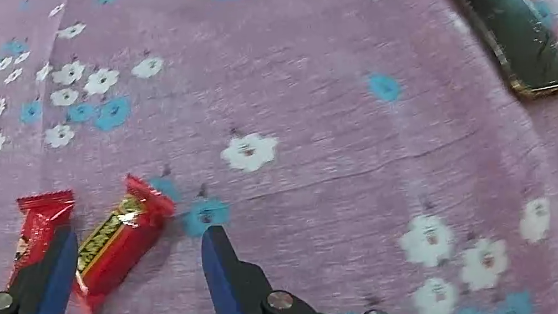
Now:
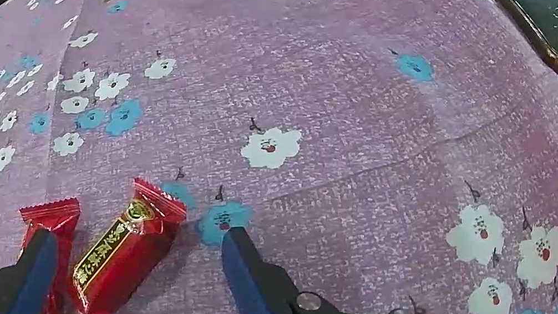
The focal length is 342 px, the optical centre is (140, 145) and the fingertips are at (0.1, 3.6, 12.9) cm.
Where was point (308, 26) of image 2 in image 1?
[289, 38]
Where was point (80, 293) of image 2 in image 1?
[78, 278]
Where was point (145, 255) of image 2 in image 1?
[137, 245]
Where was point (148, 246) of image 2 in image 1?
[140, 237]
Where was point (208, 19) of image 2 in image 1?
[195, 21]
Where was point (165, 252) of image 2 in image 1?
[154, 242]
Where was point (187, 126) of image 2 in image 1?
[173, 126]
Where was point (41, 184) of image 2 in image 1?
[33, 173]
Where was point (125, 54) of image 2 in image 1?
[114, 50]
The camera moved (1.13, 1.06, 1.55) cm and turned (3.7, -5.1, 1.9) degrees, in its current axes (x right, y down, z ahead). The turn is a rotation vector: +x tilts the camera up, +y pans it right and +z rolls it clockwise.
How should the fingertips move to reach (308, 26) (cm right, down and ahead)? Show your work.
In image 1: (289, 38)
Lens distortion: too large to triangulate
Depth by eye ~ 16.9 cm
Right of the camera ~ 9.6 cm
Down from the camera ~ -6.8 cm
Offset = (right, down, depth) - fingertips = (9.6, -6.8, 16.9) - (0.1, 3.6, 12.9) = (9.5, -10.4, 4.0) cm
Would the fingertips close on that exact spot? no
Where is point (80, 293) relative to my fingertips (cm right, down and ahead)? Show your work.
In image 1: (78, 278)
Lens distortion: significant, but it mostly cancels in the depth
Without the rotation = (78, 278) rotated by (-3.7, 5.1, -1.9) degrees = (113, 304)
Parallax in x = 113 - 80 = 33 px
Pixels from centre = 113 - 140 = -27 px
Depth = (focal length * move right - pixels from centre * move ahead) / parallax = (342 * 1.13 - (-27) * 1.55) / 33 = (386.46 - (-41.85)) / 33 = 428.31 / 33 = 13.0 cm
Right of the camera ~ -2.5 cm
Down from the camera ~ 6.1 cm
Offset = (right, down, depth) - fingertips = (-2.5, 6.1, 13.0) - (0.1, 3.6, 12.9) = (-2.6, 2.5, 0.1) cm
Would the fingertips close on that exact spot? no
